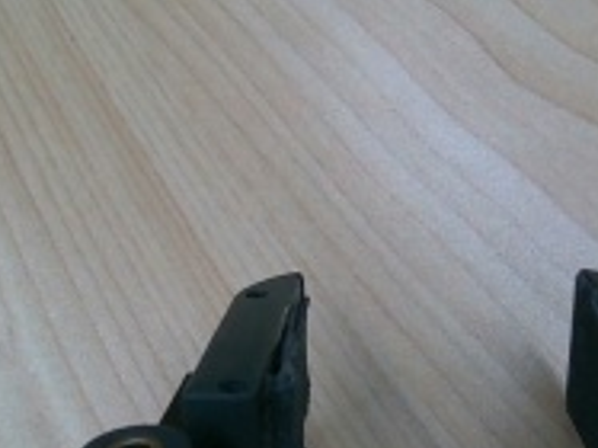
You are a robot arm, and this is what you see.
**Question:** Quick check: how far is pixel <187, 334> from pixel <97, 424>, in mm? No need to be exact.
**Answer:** ~20 mm

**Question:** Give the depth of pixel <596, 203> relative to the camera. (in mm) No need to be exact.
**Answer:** ~123 mm

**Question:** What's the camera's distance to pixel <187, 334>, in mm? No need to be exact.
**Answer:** ~122 mm

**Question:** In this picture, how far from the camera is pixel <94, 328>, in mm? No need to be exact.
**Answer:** ~125 mm

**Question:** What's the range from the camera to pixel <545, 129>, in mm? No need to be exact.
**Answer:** ~132 mm

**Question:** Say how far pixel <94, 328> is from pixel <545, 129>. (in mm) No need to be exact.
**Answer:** ~91 mm

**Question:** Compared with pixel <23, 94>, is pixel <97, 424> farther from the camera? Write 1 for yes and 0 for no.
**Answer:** 0

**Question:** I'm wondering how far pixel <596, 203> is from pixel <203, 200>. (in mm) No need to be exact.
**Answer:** ~73 mm

